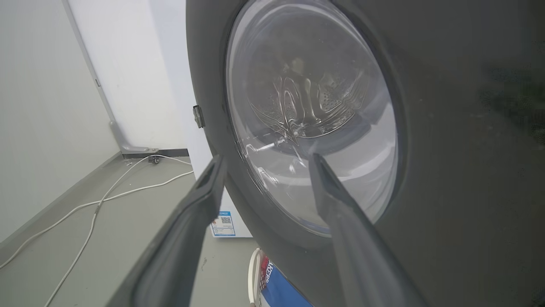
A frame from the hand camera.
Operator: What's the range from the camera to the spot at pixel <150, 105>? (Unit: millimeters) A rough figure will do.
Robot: 1088 mm
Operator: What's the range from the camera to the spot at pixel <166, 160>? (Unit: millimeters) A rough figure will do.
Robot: 1209 mm
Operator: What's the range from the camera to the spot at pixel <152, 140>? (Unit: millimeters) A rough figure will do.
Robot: 1192 mm
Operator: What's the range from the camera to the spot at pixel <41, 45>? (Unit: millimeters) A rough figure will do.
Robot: 774 mm
